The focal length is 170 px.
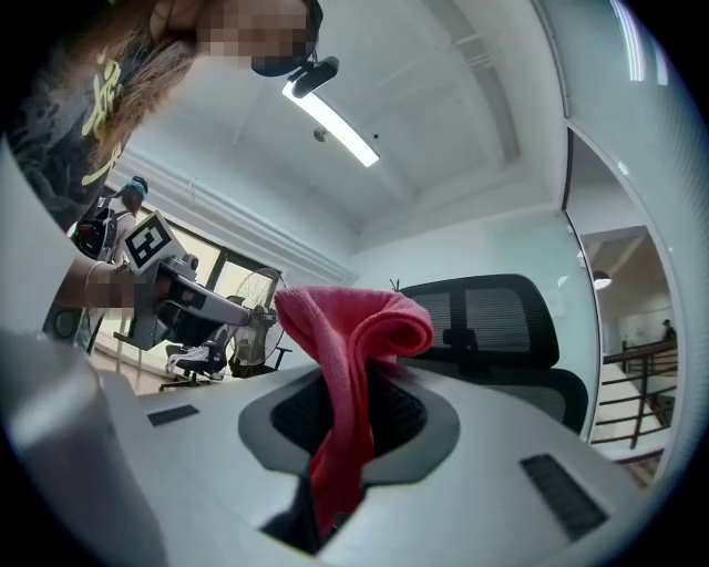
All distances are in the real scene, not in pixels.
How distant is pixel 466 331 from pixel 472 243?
5.523 ft

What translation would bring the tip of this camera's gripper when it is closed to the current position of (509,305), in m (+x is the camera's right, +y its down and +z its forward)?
(0.271, -0.009, 0.120)

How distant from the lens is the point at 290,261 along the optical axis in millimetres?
2493

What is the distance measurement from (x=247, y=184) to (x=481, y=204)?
123.64 inches

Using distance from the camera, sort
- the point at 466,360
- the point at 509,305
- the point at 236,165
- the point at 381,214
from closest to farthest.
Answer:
the point at 509,305
the point at 466,360
the point at 236,165
the point at 381,214

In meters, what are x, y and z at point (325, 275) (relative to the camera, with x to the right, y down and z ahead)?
(-0.527, -0.077, 2.863)

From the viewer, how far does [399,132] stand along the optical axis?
1.65 meters

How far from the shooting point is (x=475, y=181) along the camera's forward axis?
1.80 m

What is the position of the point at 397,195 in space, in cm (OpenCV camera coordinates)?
(63.9, -129.3, 236.7)

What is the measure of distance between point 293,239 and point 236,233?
2.964 ft

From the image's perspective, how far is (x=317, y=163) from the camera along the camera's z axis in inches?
86.02

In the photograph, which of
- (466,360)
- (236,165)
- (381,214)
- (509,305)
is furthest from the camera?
(381,214)

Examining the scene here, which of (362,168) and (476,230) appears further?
(362,168)

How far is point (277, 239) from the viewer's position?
201.1cm

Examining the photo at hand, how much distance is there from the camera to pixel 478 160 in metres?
1.69

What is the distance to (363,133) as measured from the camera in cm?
173.5

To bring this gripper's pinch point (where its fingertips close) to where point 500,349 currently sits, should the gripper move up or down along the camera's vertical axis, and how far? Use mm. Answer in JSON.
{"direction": "down", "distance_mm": 75}

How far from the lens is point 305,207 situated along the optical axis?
2.59 m

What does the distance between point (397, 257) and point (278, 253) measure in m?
1.74

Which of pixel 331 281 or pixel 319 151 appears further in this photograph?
pixel 331 281

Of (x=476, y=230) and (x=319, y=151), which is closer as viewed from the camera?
(x=476, y=230)

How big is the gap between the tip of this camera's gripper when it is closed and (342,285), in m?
2.81

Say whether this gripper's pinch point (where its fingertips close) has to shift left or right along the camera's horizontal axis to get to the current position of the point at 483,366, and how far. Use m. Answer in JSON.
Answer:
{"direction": "right", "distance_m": 0.255}

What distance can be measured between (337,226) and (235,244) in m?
1.74

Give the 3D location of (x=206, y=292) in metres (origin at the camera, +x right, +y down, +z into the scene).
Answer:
(-0.158, 0.014, 0.143)

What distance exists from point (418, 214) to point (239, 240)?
2685mm

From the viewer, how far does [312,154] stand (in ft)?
6.75
